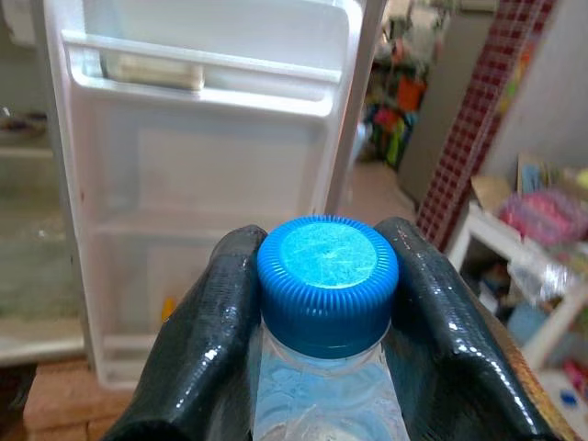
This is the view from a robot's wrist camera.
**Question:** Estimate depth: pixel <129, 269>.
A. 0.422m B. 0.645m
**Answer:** B.

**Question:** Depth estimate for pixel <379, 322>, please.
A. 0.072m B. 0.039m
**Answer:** A.

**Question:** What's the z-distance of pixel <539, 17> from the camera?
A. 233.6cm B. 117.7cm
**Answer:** B.

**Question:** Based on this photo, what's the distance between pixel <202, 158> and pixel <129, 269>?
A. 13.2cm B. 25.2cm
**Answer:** B.

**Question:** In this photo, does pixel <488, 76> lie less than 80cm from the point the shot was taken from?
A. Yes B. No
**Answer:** B.

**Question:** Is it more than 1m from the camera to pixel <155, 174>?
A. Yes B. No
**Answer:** B.

